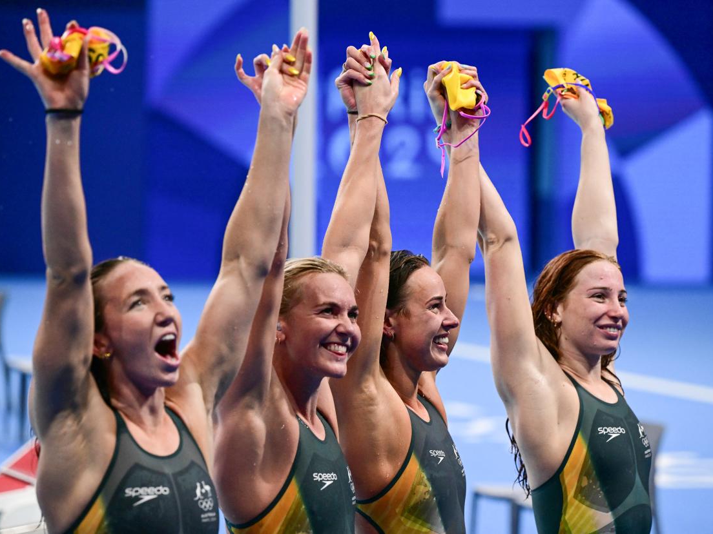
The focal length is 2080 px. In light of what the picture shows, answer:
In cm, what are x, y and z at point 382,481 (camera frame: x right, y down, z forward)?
(7, 57, 549)

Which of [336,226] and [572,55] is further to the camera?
[572,55]

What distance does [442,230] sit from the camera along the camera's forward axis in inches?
245

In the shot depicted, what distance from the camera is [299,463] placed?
4937 millimetres

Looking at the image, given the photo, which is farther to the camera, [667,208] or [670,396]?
[667,208]

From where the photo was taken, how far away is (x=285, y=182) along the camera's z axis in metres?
4.87

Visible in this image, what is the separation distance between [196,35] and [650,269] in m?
9.07

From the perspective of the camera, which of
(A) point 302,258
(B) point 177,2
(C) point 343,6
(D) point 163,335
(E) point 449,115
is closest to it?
(D) point 163,335

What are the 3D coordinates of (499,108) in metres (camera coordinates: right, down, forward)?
(1.79, -1.99, 26.06)

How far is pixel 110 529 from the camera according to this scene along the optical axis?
159 inches

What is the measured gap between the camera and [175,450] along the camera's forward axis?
170 inches

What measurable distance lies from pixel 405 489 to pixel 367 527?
0.60 feet

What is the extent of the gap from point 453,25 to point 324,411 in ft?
67.8

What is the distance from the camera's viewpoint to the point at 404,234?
74.6 feet

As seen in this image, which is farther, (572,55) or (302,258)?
(572,55)

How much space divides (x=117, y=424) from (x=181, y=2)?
17592 millimetres

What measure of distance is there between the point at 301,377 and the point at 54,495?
3.89 feet

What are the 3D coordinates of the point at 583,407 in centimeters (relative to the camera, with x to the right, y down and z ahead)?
(65, 40, 598)

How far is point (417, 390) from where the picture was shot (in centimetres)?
605

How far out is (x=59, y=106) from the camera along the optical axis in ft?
12.8

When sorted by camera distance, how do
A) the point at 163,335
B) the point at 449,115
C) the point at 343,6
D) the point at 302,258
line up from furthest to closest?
the point at 343,6 → the point at 449,115 → the point at 302,258 → the point at 163,335

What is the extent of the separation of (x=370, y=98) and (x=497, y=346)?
0.79m

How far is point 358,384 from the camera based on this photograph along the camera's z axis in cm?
556
